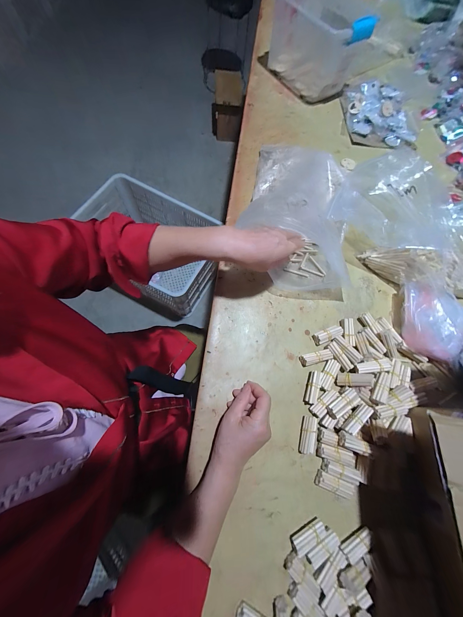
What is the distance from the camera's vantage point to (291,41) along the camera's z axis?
0.661 m

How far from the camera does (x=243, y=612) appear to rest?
0.950 ft

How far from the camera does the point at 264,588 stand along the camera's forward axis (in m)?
0.305

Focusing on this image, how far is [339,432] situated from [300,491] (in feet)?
0.366

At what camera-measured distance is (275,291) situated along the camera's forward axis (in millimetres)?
457

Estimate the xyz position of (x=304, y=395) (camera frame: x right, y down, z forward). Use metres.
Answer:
(0.131, 0.156, 0.391)

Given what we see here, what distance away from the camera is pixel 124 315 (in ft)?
3.763

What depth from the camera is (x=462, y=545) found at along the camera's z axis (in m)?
0.211

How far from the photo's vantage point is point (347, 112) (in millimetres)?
681

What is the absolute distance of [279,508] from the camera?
1.110 feet

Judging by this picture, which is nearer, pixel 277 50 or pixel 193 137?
pixel 277 50

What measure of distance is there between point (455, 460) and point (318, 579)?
26.1cm

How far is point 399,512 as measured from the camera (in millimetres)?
346

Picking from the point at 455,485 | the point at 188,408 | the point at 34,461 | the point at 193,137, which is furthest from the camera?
the point at 193,137

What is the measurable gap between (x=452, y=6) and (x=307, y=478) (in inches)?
72.55

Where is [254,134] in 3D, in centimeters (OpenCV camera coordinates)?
(6.6, -48.7, 61.1)

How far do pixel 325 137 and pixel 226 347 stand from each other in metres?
0.679

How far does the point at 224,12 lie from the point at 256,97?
1820mm

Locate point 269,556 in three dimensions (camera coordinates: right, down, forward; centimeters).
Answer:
(5.5, 36.0, 31.7)

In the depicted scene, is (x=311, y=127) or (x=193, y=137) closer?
(x=311, y=127)

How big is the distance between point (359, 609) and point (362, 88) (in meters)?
1.203

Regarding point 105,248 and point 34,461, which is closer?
point 34,461

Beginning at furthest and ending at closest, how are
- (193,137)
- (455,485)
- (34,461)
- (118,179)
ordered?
(193,137)
(118,179)
(455,485)
(34,461)
